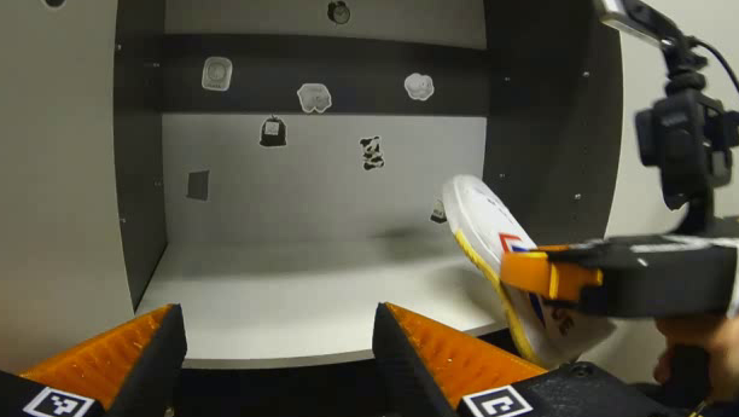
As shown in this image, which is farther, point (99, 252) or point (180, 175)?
point (180, 175)

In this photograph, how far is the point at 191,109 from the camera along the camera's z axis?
1.401 feet

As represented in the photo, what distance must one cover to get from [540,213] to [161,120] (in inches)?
19.92

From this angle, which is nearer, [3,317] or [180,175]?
[3,317]

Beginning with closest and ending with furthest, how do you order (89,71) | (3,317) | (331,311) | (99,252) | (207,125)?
(3,317) < (89,71) < (99,252) < (331,311) < (207,125)

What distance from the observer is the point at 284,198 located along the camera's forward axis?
1.653 feet

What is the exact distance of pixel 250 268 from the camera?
1.405 ft

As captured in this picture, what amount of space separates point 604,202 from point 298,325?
1.124 feet

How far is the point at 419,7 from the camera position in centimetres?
46.9

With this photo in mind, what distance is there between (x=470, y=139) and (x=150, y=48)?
0.45 meters

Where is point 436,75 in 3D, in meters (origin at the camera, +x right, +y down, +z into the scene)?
(0.101, -0.205, 0.509)

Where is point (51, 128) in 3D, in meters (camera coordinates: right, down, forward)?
(-0.129, -0.032, 0.116)

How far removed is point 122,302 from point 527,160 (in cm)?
48.8

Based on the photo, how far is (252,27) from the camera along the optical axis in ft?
1.36

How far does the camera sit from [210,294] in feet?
1.18

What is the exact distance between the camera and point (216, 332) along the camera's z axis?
0.984ft

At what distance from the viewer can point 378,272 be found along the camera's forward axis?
1.473ft

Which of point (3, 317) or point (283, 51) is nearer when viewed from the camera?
point (3, 317)

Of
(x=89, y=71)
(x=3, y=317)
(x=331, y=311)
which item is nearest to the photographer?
(x=3, y=317)

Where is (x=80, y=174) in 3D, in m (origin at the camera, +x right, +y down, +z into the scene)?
(-0.141, -0.013, 0.151)

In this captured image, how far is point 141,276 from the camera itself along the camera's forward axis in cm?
32.5

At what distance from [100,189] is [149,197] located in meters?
0.20

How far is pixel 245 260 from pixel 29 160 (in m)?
0.36
